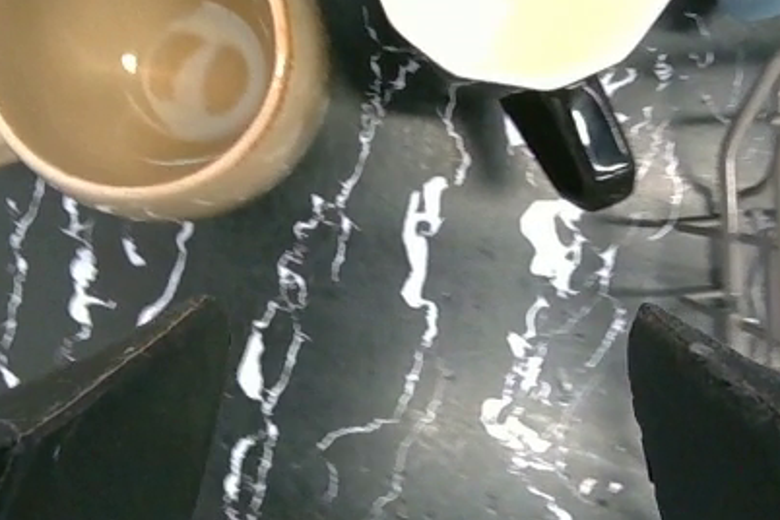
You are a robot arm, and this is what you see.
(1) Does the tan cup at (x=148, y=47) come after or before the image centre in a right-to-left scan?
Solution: after
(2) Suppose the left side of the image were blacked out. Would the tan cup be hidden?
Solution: yes
